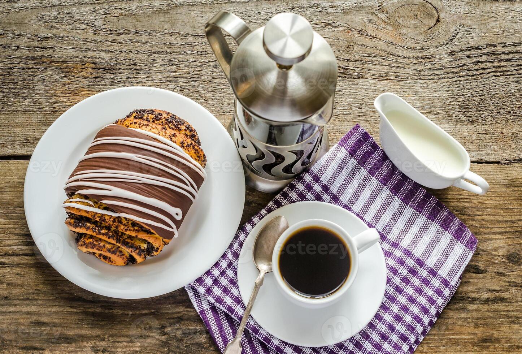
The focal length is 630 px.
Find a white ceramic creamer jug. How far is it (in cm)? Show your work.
Pixel: (423, 147)
Opposite edges: (374, 104), (484, 193)
Span in the image = √((484 − 374)² + (193 − 104)²) = 141 px
Real span ≈ 14.2 cm
Distance from the camera = focal length × real span ÷ span in the image = 630 × 14.2 ÷ 141 = 63.4 cm
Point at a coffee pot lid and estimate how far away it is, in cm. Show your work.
Pixel: (284, 70)
Opposite edges: (249, 111), (317, 33)
Span in the image = √((317 − 249)² + (111 − 33)²) = 103 px
Real span ≈ 8.1 cm
Distance from the camera = focal length × real span ÷ span in the image = 630 × 8.1 ÷ 103 = 49.5 cm
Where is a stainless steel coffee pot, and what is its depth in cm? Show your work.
Pixel: (275, 94)
Opposite edges: (268, 22), (288, 181)
Span in the image = √((288 − 268)² + (181 − 22)²) = 160 px
Real span ≈ 12.9 cm
Distance from the camera = focal length × real span ÷ span in the image = 630 × 12.9 ÷ 160 = 50.8 cm
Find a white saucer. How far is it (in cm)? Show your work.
Pixel: (194, 228)
Opposite edges: (25, 181), (241, 214)
Span in the image = √((241 − 25)² + (214 − 181)²) = 219 px
Real span ≈ 21.6 cm
Distance from the camera = focal length × real span ÷ span in the image = 630 × 21.6 ÷ 219 = 62.1 cm
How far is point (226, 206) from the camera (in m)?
0.622
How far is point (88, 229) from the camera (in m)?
0.580
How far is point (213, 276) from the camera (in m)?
0.620
